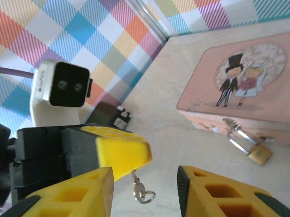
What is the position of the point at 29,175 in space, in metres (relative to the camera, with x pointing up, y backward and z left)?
(-0.050, -0.133, 0.086)

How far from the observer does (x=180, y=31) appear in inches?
29.97

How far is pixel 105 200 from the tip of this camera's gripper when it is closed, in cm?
2.4

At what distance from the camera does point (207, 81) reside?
0.367 metres

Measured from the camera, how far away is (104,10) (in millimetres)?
706

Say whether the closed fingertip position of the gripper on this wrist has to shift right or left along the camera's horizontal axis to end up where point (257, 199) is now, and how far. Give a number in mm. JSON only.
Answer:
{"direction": "right", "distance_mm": 37}

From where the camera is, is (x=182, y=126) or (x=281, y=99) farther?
(x=182, y=126)

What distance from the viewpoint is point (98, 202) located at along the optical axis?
0.218ft

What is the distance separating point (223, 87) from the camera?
32.9 centimetres

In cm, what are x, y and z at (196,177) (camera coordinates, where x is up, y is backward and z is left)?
(-2.9, -7.5, -2.3)

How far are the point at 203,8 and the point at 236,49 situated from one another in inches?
12.31

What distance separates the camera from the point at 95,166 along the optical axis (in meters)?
0.128

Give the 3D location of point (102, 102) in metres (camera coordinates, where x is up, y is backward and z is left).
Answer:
(0.028, -0.742, 0.169)

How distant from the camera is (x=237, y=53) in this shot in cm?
35.0

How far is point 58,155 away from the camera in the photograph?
0.153 m

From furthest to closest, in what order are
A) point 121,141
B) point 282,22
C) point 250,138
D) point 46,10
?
point 46,10 > point 282,22 > point 250,138 > point 121,141

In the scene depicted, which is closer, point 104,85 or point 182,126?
point 182,126

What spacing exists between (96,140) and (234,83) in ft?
0.923

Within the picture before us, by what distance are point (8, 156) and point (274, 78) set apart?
370mm

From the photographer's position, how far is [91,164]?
130 mm

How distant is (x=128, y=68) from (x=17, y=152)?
2.342 ft

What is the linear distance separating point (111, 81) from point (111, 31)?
20.5 cm

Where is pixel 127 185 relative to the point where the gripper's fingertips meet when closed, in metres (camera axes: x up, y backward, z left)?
(-0.170, -0.382, 0.042)

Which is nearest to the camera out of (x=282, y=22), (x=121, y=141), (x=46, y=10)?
(x=121, y=141)

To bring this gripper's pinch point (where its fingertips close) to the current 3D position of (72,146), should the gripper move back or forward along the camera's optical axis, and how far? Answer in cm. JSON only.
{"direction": "forward", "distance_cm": 5.0}

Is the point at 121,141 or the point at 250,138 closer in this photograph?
the point at 121,141

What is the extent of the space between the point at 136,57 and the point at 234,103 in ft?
1.987
